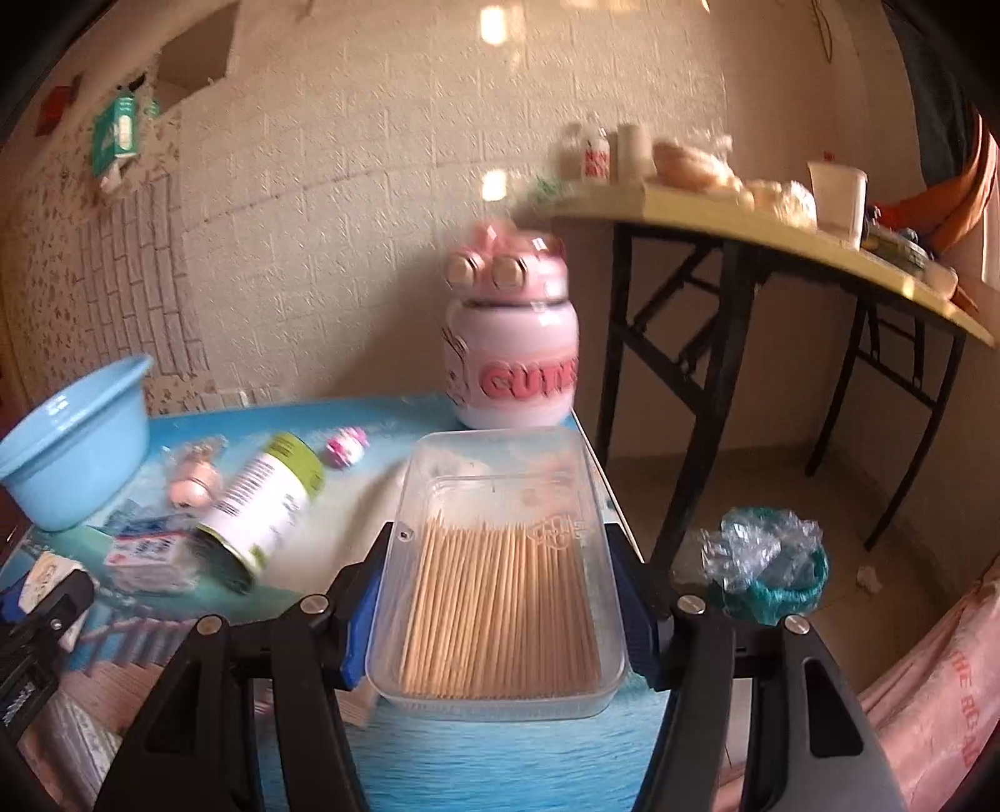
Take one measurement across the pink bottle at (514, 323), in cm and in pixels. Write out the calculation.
Physical span ≈ 9.6 cm
Edges: (446, 326), (576, 322)
Apparent span = √((576 - 446)² + (326 - 322)²) = 130 px
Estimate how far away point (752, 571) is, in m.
0.47
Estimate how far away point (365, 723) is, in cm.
10.9
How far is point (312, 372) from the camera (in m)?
0.88
